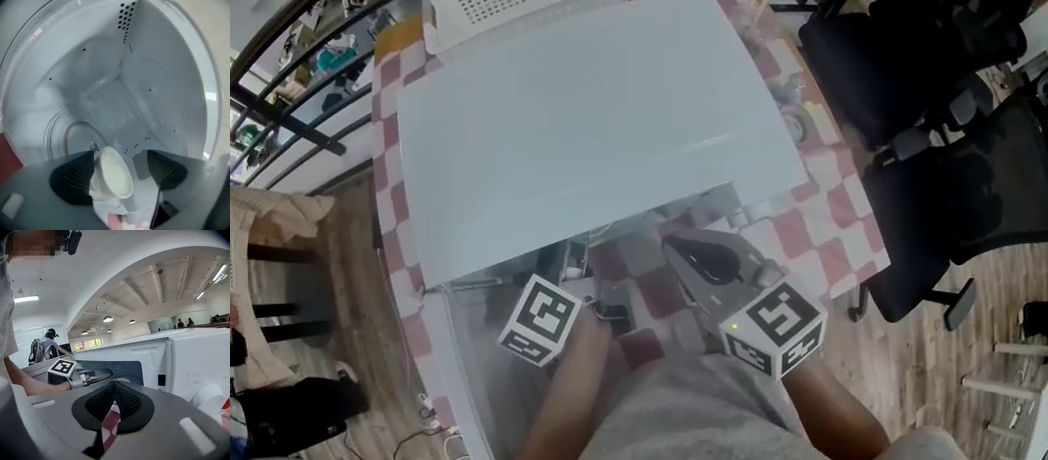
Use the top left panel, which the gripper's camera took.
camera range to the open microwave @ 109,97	0.27 metres
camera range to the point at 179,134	0.13 metres
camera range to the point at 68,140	0.12 metres
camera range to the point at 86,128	0.20 metres
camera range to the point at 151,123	0.25 metres
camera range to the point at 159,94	0.13 metres
